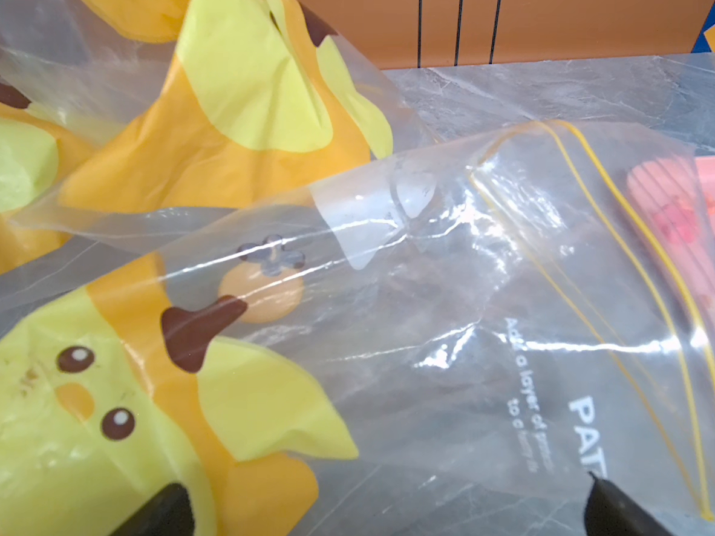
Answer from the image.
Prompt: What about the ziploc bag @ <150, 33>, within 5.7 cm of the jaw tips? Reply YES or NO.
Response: NO

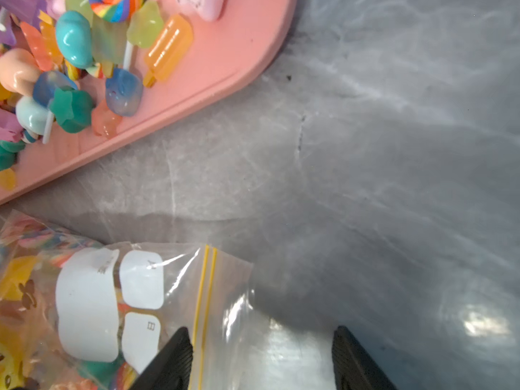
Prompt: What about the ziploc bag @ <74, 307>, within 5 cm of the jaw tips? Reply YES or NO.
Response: NO

